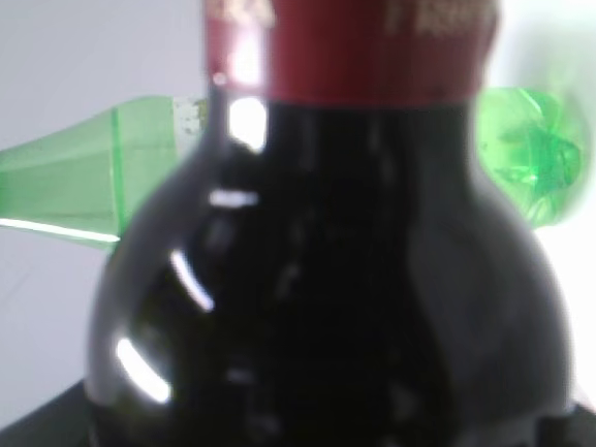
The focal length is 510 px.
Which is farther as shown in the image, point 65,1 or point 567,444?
point 65,1

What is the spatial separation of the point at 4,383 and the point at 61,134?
375 mm

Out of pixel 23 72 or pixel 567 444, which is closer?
pixel 567 444

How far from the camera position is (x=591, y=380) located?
163 mm

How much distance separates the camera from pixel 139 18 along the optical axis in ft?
1.261

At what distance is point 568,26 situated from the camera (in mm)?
165

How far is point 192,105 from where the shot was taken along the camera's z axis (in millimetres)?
172

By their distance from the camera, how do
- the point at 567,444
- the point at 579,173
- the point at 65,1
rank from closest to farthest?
the point at 567,444, the point at 579,173, the point at 65,1

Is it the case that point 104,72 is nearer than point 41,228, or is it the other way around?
point 41,228

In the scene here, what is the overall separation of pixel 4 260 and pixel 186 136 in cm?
34.0

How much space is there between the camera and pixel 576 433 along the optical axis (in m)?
0.072

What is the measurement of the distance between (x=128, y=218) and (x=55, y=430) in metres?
0.105

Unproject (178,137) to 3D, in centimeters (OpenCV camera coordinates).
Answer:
(-3.9, -2.8, 16.4)

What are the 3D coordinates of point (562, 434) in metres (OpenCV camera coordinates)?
(0.037, 0.029, 0.072)

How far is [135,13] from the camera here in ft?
1.258

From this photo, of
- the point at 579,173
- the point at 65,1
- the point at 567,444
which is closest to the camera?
the point at 567,444

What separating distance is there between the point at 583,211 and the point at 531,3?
0.078 metres

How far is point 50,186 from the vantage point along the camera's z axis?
169mm

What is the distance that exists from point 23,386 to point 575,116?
0.481 meters

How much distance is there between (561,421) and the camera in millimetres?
77

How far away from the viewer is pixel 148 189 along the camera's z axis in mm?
167

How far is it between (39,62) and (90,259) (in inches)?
6.36

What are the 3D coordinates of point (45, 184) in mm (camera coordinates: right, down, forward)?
(-83, -13, 169)
